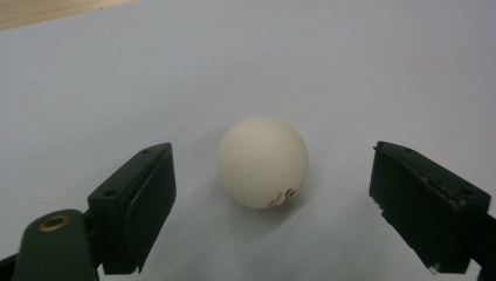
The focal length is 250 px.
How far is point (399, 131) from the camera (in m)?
0.155
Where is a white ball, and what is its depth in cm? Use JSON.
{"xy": [262, 162], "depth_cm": 9.7}
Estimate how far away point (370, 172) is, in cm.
13.7
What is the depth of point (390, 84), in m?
0.178
